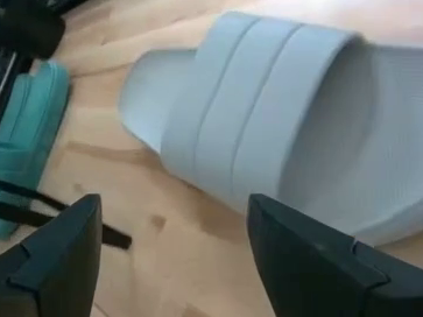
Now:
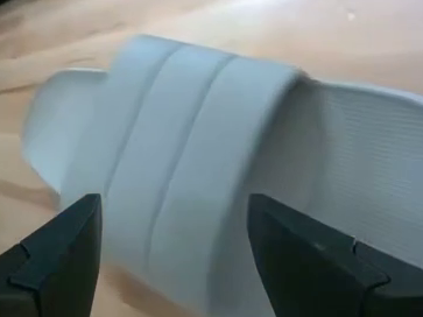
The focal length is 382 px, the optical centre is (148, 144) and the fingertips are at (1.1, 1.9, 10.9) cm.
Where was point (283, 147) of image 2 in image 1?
[341, 95]
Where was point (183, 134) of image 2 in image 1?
[260, 85]
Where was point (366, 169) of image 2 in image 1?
[408, 109]
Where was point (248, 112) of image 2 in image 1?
[311, 65]
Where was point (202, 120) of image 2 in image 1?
[274, 75]
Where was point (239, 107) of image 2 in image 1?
[304, 62]
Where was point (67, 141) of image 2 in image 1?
[158, 106]
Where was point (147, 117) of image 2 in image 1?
[232, 74]
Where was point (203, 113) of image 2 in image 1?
[275, 70]
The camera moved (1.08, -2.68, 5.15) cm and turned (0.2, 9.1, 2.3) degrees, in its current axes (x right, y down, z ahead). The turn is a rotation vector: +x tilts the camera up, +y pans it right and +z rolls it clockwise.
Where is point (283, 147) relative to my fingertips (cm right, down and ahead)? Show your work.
In image 1: (341, 95)
Lens distortion: small
With the camera's turn undone = (341, 95) rotated by (-0.2, -9.1, -2.3) degrees = (268, 93)
Parallax in y = 93 − 147 = -54 px
Pixels from centre = 93 − 144 = -51 px
Depth = (focal length × move down − pixels from centre × move ahead) ÷ parallax = (382 × (-2.68) − (-51) × 5.15) ÷ (-54) = (-1023.76 − (-262.65)) ÷ (-54) = -761.11 ÷ (-54) = 14.1 cm
Right of the camera = (x − centre x) × depth ÷ focal length = (283 − 148) × 14.1 ÷ 382 = 5.0 cm
Down from the camera = (y − centre y) × depth ÷ focal length = (147 − 144) × 14.1 ÷ 382 = 0.1 cm
Offset = (right, down, depth) − fingertips = (5.0, 0.1, 14.1) − (1.1, 1.9, 10.9) = (3.9, -1.8, 3.2) cm
If I closed now, would that point be between the fingertips? no
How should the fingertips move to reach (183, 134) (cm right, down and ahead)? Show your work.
In image 1: (260, 85)
Lens distortion: small
With the camera's turn undone = (260, 85) rotated by (-0.2, -9.1, -2.3) degrees = (194, 85)
Parallax in y = 85 − 134 = -49 px
Pixels from centre = 85 − 144 = -59 px
Depth = (focal length × move down − pixels from centre × move ahead) ÷ parallax = (382 × (-2.68) − (-59) × 5.15) ÷ (-49) = (-1023.76 − (-303.85)) ÷ (-49) = -719.91 ÷ (-49) = 14.7 cm
Right of the camera = (x − centre x) × depth ÷ focal length = (183 − 148) × 14.7 ÷ 382 = 1.3 cm
Down from the camera = (y − centre y) × depth ÷ focal length = (134 − 144) × 14.7 ÷ 382 = -0.4 cm
Offset = (right, down, depth) − fingertips = (1.3, -0.4, 14.7) − (1.1, 1.9, 10.9) = (0.2, -2.3, 3.8) cm
If I closed now, would that point be between the fingertips? no
